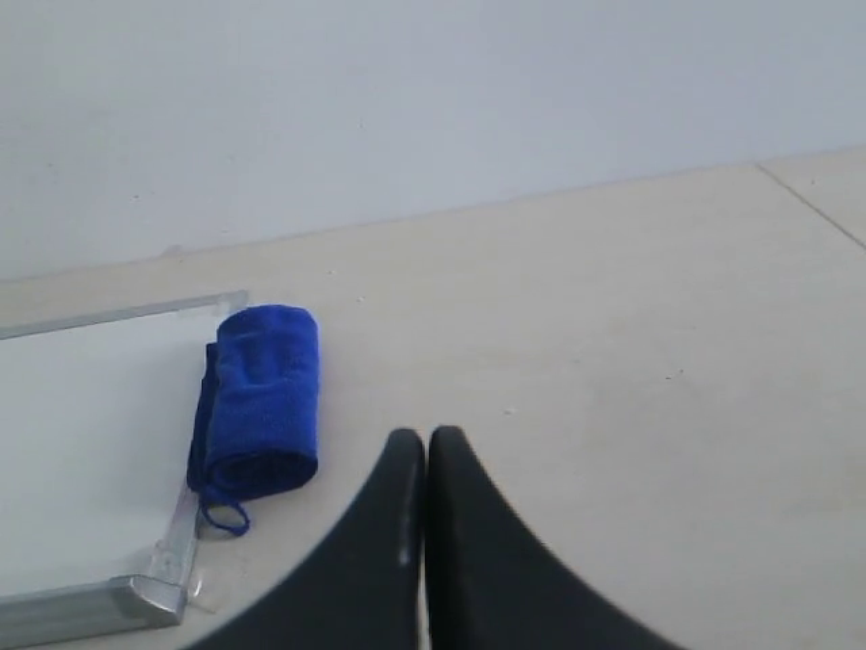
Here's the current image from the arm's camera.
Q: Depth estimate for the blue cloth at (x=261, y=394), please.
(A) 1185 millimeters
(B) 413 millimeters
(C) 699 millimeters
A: (B)
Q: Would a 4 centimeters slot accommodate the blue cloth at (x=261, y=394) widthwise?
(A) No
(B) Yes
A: (A)
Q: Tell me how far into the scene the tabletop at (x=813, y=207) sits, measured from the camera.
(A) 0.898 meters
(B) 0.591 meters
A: (B)
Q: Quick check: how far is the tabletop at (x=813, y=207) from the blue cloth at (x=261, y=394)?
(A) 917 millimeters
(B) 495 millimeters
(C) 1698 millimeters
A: (B)
